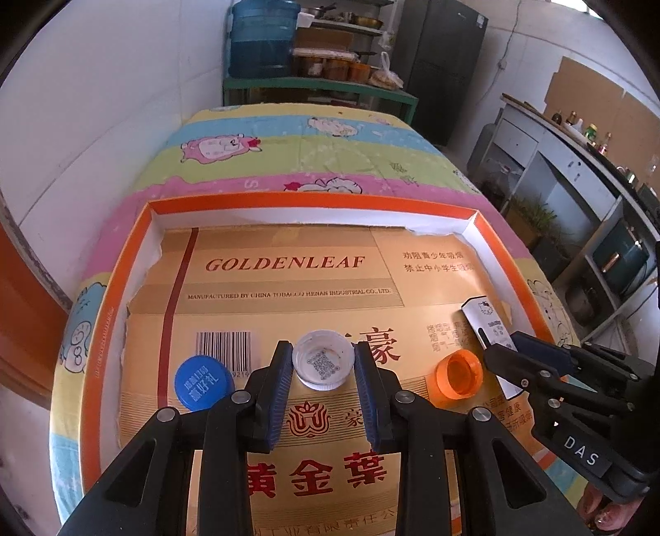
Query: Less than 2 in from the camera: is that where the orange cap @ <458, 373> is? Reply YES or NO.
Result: NO
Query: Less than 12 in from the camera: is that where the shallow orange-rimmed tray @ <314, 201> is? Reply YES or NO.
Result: YES
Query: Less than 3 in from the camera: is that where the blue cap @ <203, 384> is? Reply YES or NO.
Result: NO
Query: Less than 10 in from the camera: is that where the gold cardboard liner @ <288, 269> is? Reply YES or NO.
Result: YES
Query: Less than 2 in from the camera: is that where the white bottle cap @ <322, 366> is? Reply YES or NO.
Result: NO
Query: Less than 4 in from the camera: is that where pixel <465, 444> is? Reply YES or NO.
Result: YES
